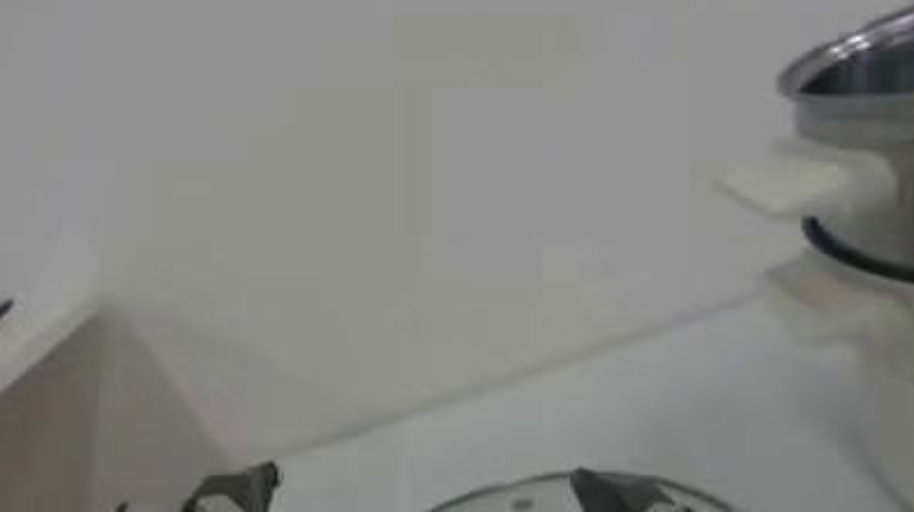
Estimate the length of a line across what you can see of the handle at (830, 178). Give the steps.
Actual size ≈ 7.0 cm
Edges: (721, 178), (894, 178)
Size in pixels = 894 − 721 = 173 px
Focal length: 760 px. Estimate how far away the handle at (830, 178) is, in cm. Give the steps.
Depth = focal length × actual size ÷ size in pixels = 760 × 7.0 ÷ 173 = 30.8 cm
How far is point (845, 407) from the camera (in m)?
0.467
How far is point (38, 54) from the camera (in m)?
0.599
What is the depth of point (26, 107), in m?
0.611
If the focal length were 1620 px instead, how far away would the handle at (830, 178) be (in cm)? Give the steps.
Depth = focal length × actual size ÷ size in pixels = 1620 × 7.0 ÷ 173 = 65.5 cm
